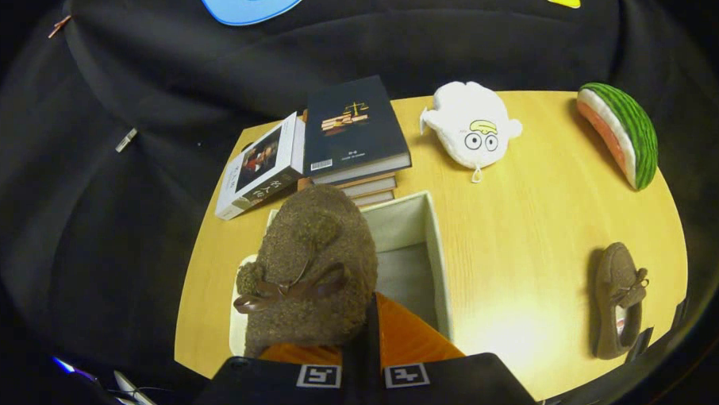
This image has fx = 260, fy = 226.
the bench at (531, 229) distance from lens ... 363 mm
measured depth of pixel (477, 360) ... 65 mm
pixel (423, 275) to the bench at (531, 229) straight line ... 202 mm
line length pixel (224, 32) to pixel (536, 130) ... 826 mm
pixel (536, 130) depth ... 460 mm
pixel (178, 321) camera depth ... 447 mm
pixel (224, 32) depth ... 475 mm
